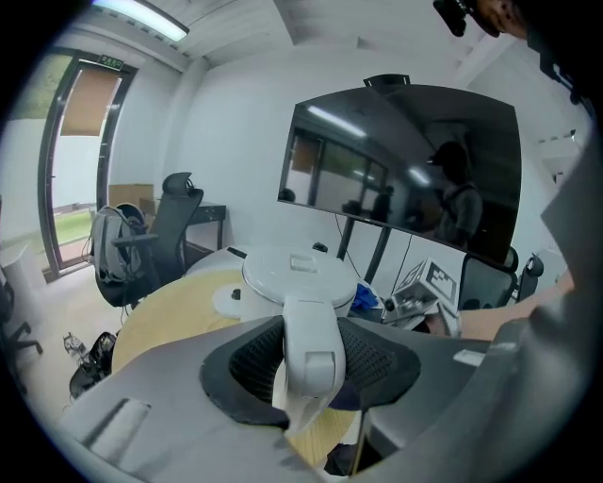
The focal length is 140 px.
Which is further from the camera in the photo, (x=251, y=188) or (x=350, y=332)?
(x=251, y=188)

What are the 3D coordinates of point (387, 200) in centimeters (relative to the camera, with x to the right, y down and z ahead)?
(34.3, -17.6, 53.2)

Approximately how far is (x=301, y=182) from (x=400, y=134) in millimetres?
548

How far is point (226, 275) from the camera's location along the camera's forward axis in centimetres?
46.6

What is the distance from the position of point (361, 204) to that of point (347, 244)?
0.265 m

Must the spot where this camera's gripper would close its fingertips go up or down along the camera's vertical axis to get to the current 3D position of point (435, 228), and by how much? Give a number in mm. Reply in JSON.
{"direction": "up", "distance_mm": 106}

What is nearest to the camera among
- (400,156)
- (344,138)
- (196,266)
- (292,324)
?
(292,324)

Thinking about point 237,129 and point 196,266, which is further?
point 237,129

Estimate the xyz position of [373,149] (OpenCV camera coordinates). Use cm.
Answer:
(29.8, -40.8, 52.3)

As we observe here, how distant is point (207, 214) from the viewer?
1.036 meters

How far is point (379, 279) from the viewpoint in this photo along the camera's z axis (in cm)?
100.3

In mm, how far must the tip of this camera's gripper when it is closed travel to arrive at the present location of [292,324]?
25

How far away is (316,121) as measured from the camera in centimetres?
65.8

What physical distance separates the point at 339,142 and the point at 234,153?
0.994 m

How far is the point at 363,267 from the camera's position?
3.402ft

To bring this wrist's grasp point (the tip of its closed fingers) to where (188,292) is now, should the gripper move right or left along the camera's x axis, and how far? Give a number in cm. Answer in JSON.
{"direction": "left", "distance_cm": 34.8}

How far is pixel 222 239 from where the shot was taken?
4.332 feet

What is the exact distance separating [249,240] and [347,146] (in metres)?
1.068

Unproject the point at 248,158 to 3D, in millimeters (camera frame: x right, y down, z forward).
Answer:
(-491, -722, 1075)

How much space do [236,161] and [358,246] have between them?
1257mm

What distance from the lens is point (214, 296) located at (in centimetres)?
34.3

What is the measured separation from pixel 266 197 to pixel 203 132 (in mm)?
1087

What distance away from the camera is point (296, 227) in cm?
112.1

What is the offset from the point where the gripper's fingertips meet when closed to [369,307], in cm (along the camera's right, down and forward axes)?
(28.6, 24.1, 47.6)

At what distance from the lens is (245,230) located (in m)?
1.241

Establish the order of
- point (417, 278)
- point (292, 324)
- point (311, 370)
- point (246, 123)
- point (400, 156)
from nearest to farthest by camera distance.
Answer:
point (311, 370), point (292, 324), point (417, 278), point (400, 156), point (246, 123)

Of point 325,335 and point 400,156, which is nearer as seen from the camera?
point 325,335
